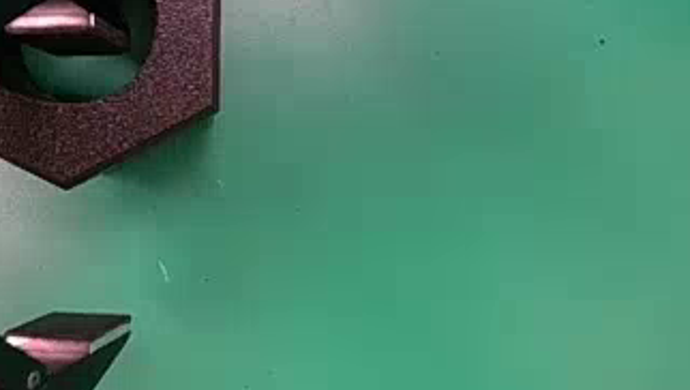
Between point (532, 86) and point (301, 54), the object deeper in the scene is point (532, 86).
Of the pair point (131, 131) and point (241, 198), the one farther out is point (241, 198).
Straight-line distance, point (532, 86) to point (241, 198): 15.3 cm.
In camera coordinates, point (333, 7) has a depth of 19.8 cm.
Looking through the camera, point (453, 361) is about 23.8 cm away.
